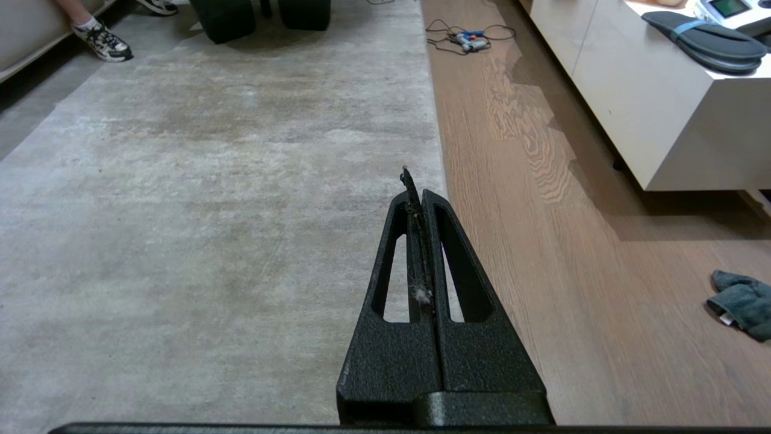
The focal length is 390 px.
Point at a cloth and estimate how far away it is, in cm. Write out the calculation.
Location: (742, 301)
Edges: (736, 328), (747, 276)
Apparent size = √((747 - 736)² + (328 - 276)²) = 53 px
True size ≈ 11.7 cm
Distance = focal length · true size / apparent size = 390 · 11.7 / 53 = 86.1 cm
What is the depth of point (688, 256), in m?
0.97
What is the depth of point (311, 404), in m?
0.74
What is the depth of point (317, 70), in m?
1.64
